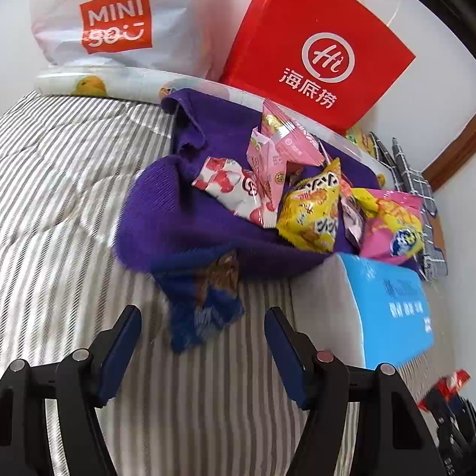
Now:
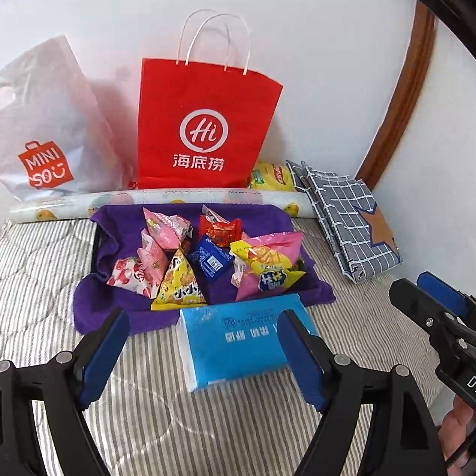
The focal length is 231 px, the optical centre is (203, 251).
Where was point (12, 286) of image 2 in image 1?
[8, 169]
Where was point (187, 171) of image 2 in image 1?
[292, 93]
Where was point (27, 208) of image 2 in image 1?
[66, 74]
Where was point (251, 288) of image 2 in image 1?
[384, 246]
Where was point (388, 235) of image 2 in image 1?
[442, 244]
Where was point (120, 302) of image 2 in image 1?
[207, 221]
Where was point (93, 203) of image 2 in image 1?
[171, 83]
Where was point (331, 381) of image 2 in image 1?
on the gripper
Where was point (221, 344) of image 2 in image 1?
[387, 318]
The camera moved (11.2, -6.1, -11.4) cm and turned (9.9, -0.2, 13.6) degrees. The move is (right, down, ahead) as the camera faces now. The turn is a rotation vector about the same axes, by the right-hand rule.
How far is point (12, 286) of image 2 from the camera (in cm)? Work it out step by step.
Match in image 1: (8, 169)
Lens distortion: too large to triangulate
Depth ~ 26.5 cm
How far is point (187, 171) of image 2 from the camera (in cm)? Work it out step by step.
Match in image 1: (292, 93)
Lens distortion: too large to triangulate
Depth ~ 42.2 cm
